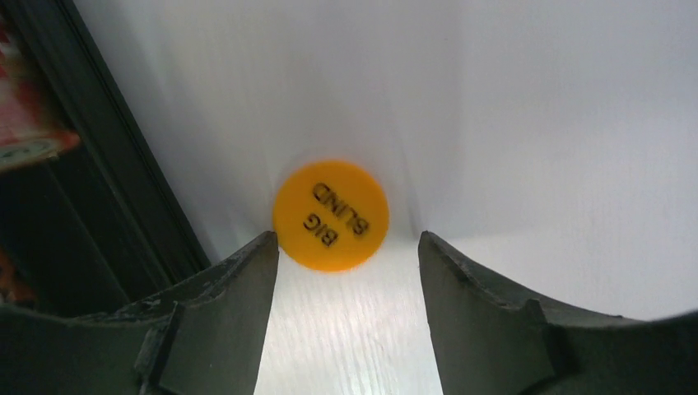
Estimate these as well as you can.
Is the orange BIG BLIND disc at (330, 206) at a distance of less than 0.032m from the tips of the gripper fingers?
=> Yep.
